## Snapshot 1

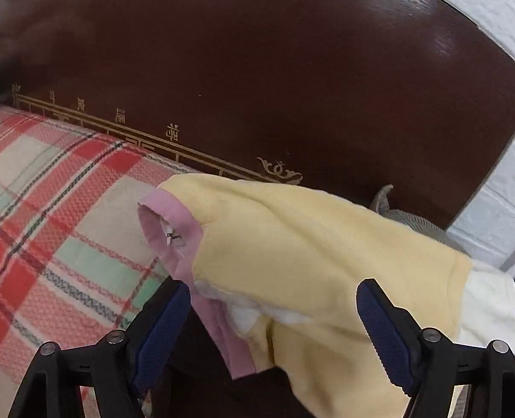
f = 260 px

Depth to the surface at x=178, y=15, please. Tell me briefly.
Estimated at 16.0 cm.
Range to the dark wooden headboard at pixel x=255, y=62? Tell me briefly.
17.4 cm or so.
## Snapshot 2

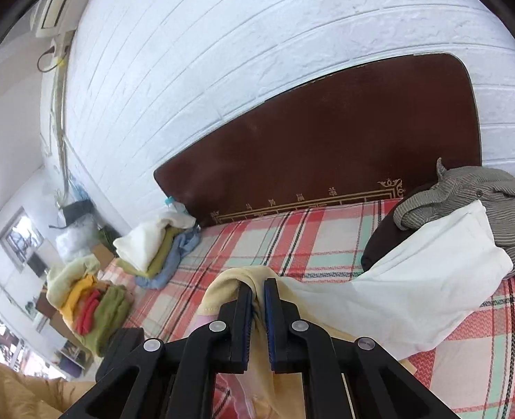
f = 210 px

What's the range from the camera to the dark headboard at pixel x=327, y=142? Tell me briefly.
About 37.8 cm.
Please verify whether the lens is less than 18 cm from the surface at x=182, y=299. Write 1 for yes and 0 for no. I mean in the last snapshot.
0
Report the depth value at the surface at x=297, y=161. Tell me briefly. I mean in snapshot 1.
It's 21.8 cm away.
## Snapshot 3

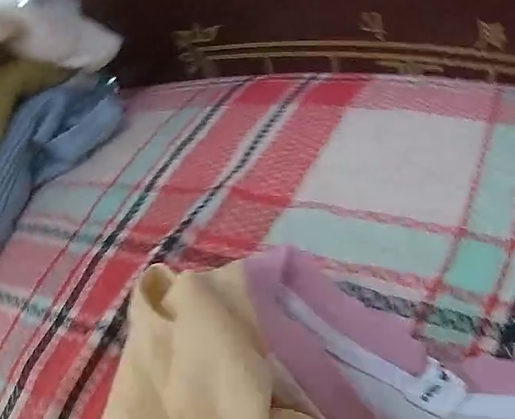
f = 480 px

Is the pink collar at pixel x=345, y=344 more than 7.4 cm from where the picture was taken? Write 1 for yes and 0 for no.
1
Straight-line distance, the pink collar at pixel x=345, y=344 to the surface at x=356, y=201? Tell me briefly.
The distance is about 7.7 cm.
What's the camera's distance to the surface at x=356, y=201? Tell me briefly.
Maybe 20.6 cm.
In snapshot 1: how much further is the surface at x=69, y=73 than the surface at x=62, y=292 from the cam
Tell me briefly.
Approximately 7.1 cm.
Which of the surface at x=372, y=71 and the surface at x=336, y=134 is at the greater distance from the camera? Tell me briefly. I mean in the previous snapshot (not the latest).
My answer is the surface at x=336, y=134.
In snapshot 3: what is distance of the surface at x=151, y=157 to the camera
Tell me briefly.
The depth is 28.7 cm.
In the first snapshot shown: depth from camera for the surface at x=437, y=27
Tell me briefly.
I'd say 11.8 cm.
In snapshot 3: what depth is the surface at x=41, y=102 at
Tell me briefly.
I'd say 30.8 cm.
